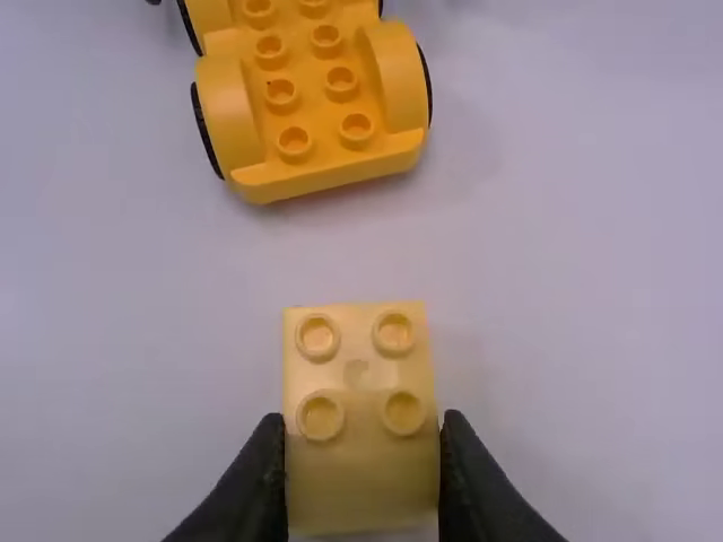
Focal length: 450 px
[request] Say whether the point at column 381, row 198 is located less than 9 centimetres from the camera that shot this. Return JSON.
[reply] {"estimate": false}
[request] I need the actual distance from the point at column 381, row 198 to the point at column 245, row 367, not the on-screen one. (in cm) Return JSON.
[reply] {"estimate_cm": 6.1}
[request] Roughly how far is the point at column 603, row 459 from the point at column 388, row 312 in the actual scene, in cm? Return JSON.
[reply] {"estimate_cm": 6.5}
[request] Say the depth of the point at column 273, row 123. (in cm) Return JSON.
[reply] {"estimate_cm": 11.5}
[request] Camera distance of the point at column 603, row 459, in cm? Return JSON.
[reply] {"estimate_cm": 10.6}
